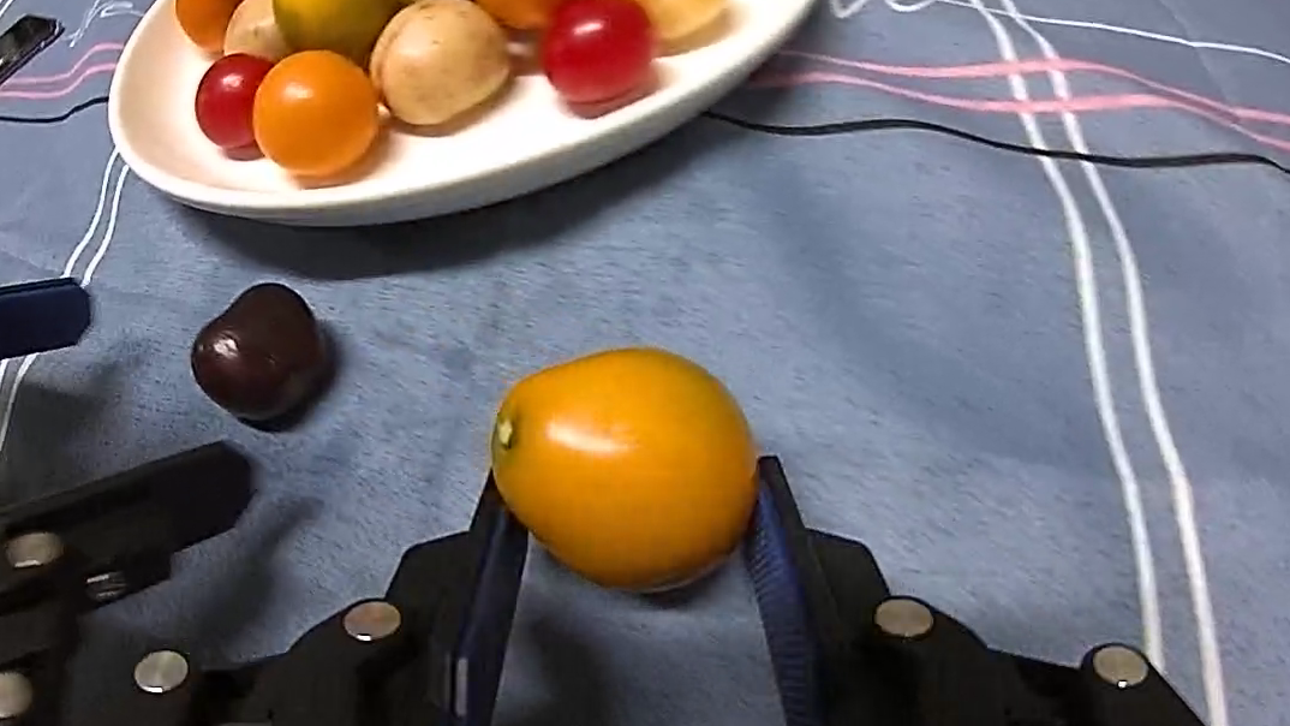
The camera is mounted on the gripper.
Does the dark purple plum need moving right or left to be centred horizontally in the frame?
=> Right
is the dark purple plum left or right of the orange-yellow fruit at pixel 625,463 in this picture?
=> Left
To get the dark purple plum over to the orange-yellow fruit at pixel 625,463, would it have to move closer to the camera or farther from the camera?
=> Closer
For grasp planning: is the width of the orange-yellow fruit at pixel 625,463 less than 90 millimetres? Return a boolean.
=> True
